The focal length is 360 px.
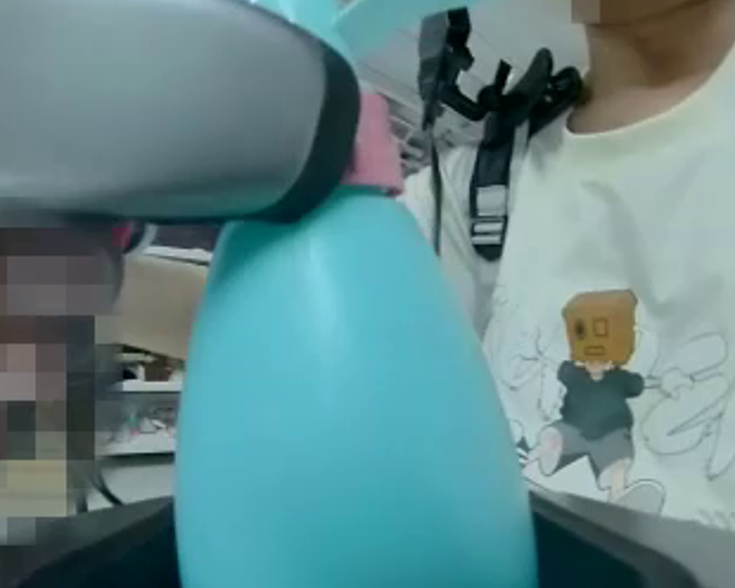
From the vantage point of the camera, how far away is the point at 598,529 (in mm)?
62

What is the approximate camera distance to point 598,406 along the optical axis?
0.173m

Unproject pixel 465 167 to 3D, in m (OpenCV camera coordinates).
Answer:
(0.083, -0.108, 0.293)

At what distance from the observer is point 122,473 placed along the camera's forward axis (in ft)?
6.850

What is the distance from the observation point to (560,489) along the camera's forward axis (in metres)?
0.165

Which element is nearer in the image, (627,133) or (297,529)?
(297,529)

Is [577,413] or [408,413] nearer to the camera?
[408,413]

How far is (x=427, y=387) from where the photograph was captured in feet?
0.233

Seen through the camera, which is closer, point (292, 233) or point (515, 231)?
point (292, 233)

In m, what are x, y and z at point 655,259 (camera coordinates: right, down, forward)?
(0.149, -0.020, 0.158)

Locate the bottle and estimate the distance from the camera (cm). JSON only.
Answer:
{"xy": [344, 496], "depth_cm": 6.0}

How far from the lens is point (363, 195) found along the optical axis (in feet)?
0.273

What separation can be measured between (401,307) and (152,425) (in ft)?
10.114

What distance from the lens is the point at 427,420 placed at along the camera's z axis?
6.8 centimetres

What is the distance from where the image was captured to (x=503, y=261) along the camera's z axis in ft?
0.805

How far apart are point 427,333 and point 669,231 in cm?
16.7

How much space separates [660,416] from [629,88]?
0.195m

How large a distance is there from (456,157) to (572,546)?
0.299 meters
